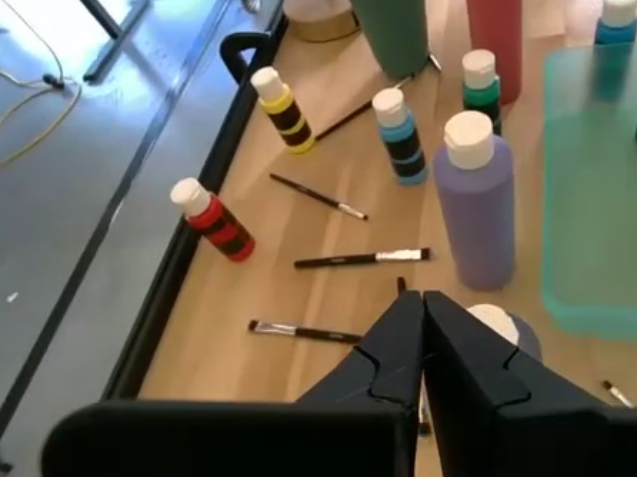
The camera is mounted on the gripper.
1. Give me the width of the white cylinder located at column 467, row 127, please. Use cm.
roughly 2.7cm
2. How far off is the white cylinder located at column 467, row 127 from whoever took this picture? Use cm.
roughly 26.1cm
